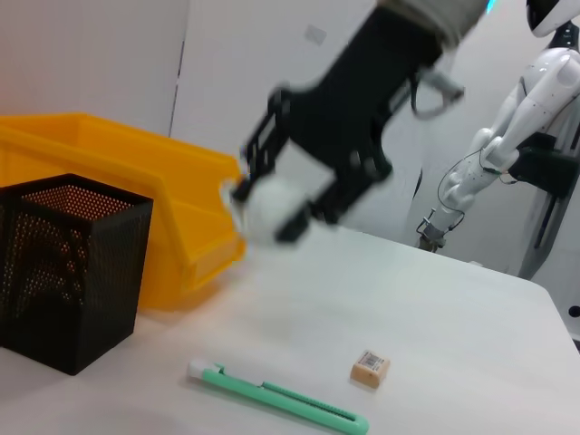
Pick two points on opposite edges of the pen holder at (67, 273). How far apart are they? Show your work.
Real span ≈ 14.0 cm
Opposite edges: (76, 176), (76, 373)
Apparent span = 373 - 176 = 197 px
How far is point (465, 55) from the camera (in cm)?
248.4
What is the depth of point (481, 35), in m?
2.453
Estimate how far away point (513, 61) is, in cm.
244.7
